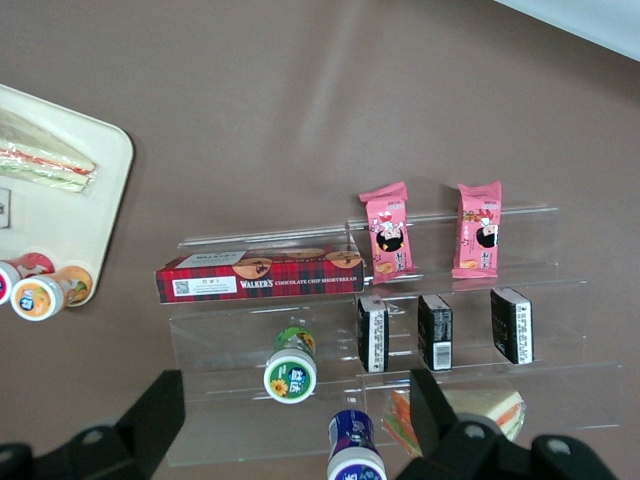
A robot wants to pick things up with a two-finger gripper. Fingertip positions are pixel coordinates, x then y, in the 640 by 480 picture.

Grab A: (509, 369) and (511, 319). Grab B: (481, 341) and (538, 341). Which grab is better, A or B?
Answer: B

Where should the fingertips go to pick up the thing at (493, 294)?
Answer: [[483, 323], [536, 321]]

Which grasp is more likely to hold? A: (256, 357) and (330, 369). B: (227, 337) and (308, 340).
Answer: A

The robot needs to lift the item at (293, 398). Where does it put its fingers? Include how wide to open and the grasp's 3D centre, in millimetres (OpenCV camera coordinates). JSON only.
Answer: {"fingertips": [[259, 359], [325, 374]], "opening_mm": 75, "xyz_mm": [-35, 140, 426]}

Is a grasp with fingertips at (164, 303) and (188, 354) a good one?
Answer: No

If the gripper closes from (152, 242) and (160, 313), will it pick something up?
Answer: No

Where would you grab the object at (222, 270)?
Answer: [[262, 249], [266, 301]]

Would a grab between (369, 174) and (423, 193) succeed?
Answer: No

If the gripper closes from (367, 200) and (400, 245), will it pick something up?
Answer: No

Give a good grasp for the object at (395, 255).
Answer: [[357, 215], [410, 231]]

